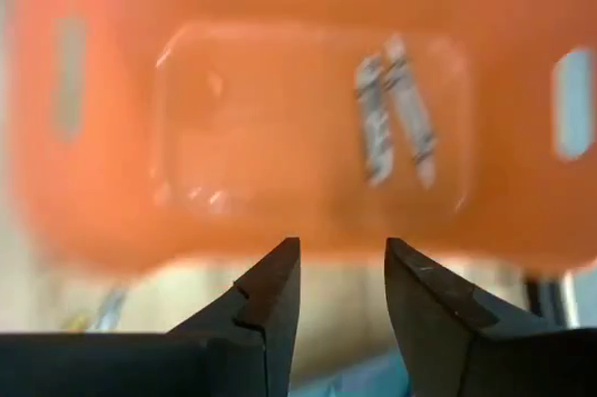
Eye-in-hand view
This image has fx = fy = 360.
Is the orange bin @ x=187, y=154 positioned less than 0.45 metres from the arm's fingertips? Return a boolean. true
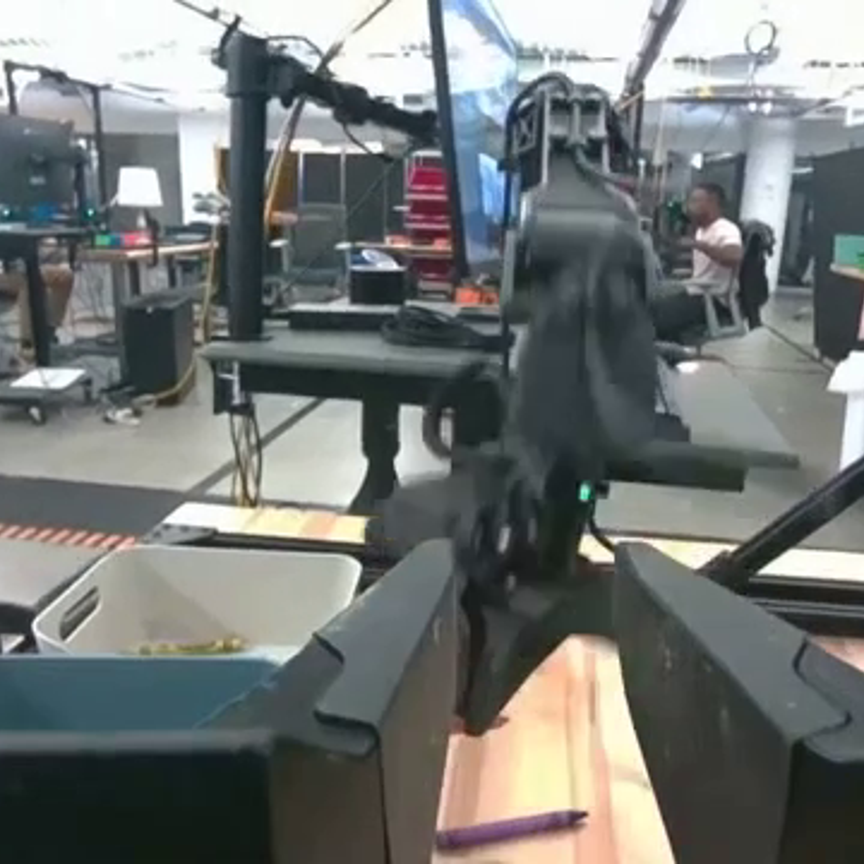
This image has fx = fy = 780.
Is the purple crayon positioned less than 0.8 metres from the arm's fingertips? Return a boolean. true
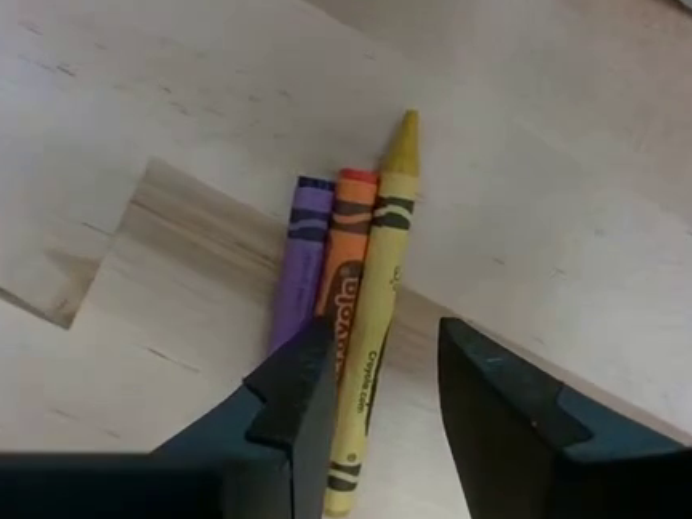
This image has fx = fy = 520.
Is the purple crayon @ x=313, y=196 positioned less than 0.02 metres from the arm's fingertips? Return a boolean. false
